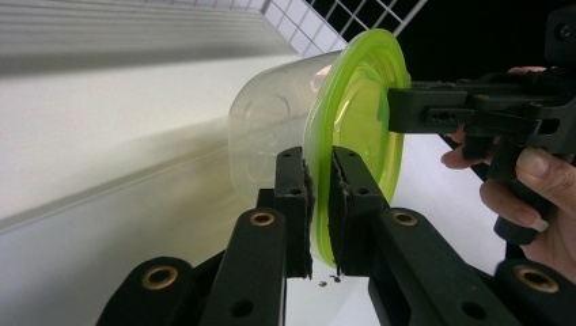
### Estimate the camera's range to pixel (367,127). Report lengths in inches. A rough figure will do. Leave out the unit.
6

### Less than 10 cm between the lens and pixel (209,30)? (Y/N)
N

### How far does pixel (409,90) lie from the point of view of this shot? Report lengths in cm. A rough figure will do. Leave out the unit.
16

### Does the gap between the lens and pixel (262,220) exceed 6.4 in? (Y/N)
N

